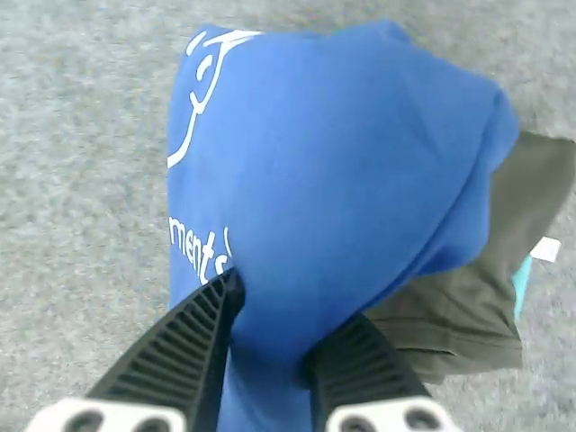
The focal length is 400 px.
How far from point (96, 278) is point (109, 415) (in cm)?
23.9

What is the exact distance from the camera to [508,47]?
0.31 metres

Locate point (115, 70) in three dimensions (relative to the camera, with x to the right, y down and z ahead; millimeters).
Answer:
(-127, -102, 285)

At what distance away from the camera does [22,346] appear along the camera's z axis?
0.28 meters

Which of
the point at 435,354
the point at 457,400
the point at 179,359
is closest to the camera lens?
the point at 179,359

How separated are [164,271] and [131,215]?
0.148ft

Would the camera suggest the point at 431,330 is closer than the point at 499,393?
Yes

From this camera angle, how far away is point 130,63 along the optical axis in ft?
0.94

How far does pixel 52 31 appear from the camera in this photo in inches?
11.13

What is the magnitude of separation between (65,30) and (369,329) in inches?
11.81

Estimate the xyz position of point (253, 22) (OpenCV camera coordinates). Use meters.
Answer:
(-0.031, -0.138, 0.291)

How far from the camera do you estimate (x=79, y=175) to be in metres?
0.28

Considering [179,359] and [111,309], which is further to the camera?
[111,309]

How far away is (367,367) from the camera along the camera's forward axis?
0.295 feet

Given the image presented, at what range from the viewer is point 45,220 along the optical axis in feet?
0.92

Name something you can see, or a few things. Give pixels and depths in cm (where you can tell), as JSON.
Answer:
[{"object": "dark shirt", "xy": [468, 307], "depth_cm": 26.3}, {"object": "blue shirt", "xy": [342, 180]}]

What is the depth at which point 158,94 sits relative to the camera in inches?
11.30

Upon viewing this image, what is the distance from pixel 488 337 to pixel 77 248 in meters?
0.28
